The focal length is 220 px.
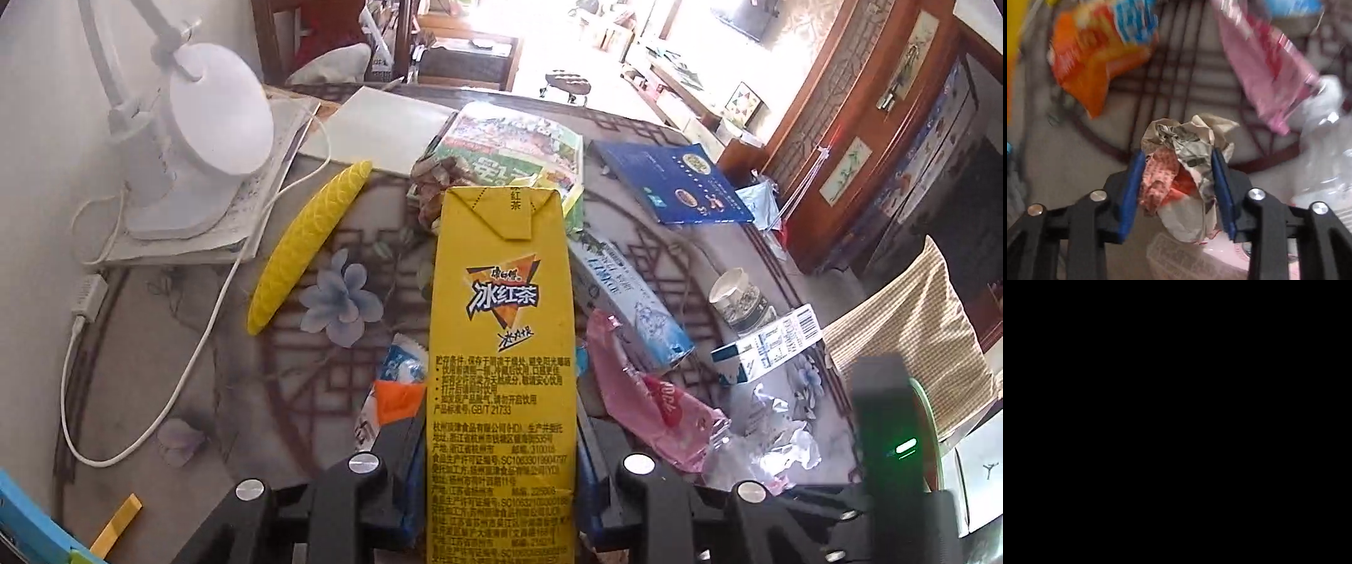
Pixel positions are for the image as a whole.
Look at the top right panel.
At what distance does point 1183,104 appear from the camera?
7.26 inches

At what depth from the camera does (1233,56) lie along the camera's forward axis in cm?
16.3

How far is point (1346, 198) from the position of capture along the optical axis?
143 millimetres

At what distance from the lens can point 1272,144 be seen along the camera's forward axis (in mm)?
164

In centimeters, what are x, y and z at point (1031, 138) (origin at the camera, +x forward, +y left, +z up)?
(23.0, 18.6, -0.7)

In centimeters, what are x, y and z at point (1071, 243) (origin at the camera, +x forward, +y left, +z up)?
(5.7, 3.3, -3.4)

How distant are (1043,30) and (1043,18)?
2.8cm

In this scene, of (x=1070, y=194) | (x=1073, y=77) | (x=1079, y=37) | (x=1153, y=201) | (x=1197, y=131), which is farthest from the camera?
(x=1070, y=194)

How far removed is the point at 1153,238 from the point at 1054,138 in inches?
5.99

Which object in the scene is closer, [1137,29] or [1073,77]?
[1137,29]

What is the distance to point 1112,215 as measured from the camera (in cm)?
7.7

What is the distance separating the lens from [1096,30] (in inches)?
5.55

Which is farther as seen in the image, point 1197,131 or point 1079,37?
point 1079,37

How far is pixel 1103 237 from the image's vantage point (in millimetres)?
71

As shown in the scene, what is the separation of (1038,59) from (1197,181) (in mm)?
275

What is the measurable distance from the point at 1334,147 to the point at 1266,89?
0.081 meters

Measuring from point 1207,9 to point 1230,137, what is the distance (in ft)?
0.413

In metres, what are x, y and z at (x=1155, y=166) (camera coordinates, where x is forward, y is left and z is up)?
(0.113, 0.012, -0.014)

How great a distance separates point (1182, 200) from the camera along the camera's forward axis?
0.109 meters

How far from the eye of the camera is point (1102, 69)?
169mm

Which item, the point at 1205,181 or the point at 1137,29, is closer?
the point at 1205,181

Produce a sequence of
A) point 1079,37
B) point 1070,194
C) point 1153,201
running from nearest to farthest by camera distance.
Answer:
point 1153,201
point 1079,37
point 1070,194

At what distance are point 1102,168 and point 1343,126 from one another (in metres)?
0.223
